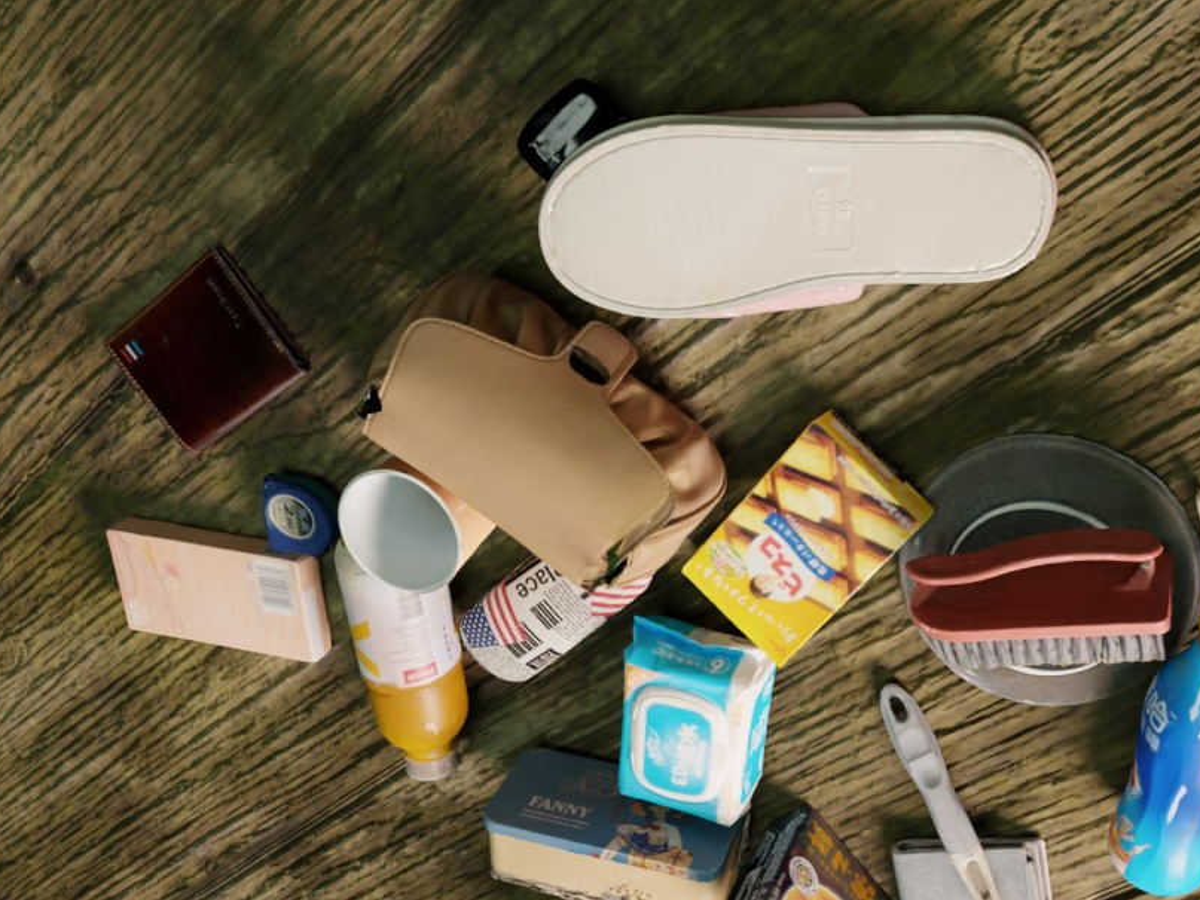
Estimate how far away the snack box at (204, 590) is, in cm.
98.0
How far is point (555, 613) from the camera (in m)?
0.865
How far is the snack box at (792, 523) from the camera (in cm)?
81.7
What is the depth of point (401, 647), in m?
0.896
